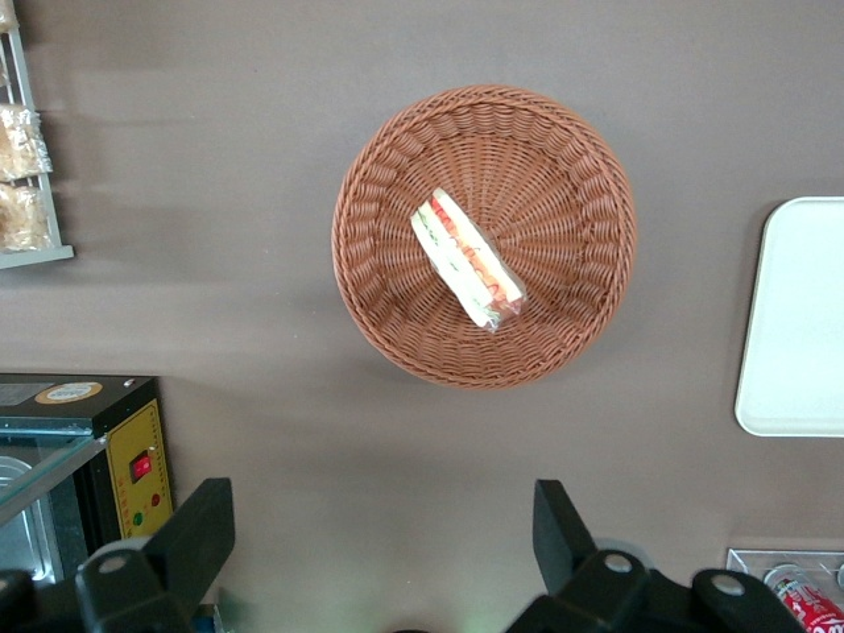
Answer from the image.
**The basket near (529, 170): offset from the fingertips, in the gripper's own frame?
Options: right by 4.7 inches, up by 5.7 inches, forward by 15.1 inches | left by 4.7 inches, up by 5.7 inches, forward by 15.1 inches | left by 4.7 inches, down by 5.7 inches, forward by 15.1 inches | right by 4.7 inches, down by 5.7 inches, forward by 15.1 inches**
right by 4.7 inches, up by 5.7 inches, forward by 15.1 inches

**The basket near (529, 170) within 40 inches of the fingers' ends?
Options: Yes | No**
Yes

